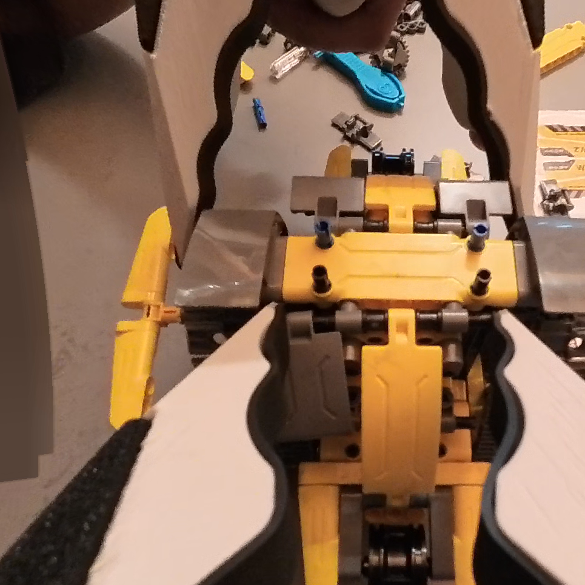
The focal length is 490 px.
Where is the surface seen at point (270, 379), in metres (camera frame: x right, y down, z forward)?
(-0.004, 0.019, 0.105)

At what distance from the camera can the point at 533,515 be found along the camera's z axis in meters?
0.064

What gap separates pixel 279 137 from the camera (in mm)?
360

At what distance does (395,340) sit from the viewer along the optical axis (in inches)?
5.62

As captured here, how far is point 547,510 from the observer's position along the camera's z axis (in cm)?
6.4

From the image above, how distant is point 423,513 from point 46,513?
12.1 cm

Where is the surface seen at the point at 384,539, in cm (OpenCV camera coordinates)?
(3.2, 8.5, 15.6)

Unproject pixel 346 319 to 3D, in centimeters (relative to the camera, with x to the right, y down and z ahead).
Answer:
(1.7, 0.9, 14.6)

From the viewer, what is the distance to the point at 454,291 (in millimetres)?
144

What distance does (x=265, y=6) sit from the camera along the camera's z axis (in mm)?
169

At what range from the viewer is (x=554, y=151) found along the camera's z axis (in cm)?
32.2

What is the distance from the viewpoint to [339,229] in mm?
164

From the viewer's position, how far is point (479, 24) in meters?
0.158
